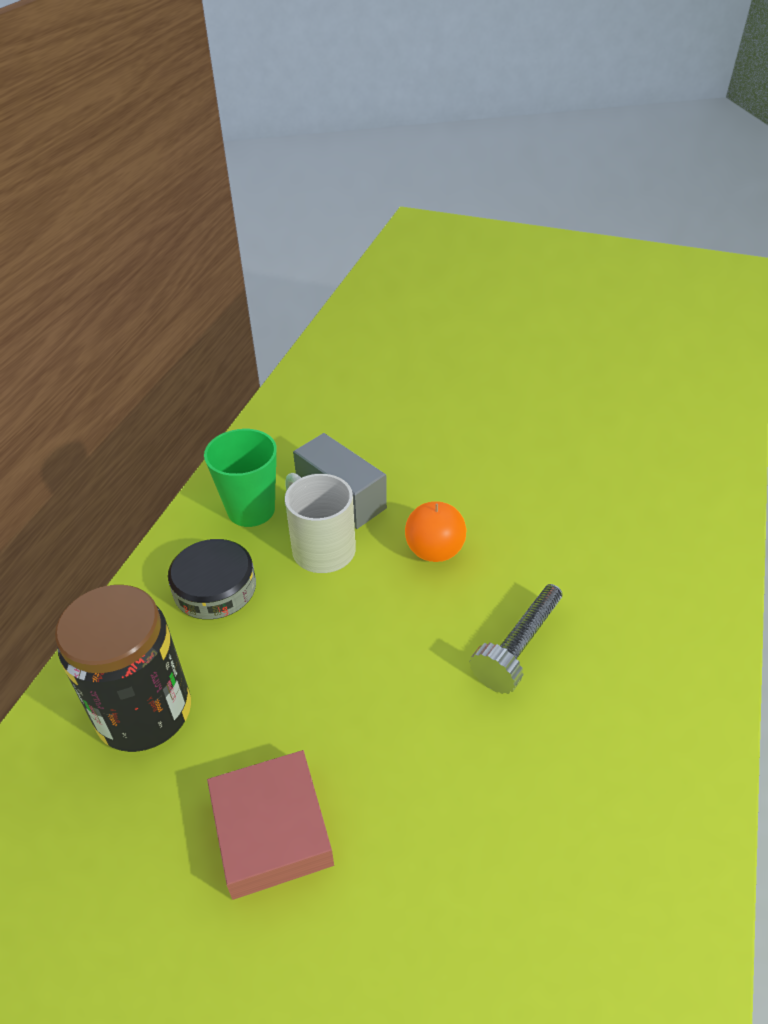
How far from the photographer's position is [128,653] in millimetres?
617

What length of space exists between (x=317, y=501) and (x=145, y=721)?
11.66 inches

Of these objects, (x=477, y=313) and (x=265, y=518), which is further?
(x=477, y=313)

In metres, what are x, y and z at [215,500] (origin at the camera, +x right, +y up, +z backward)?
(-0.194, 0.013, -0.928)

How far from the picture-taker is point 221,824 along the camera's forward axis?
62.5 centimetres

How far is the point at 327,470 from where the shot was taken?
0.88 m

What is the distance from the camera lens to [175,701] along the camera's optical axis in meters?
0.69

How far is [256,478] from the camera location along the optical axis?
83.8 cm

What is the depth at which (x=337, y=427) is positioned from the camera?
3.344 ft

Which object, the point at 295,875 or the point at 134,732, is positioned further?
the point at 134,732

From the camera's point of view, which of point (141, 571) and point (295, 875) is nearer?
point (295, 875)

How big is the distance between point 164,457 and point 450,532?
0.92 meters

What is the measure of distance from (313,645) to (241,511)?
182mm

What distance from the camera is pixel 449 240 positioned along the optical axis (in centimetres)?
137.4

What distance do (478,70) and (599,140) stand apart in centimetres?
68.4

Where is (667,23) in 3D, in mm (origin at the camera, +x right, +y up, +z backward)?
(1388, 2392, -3943)

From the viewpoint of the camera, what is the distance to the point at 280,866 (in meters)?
0.60
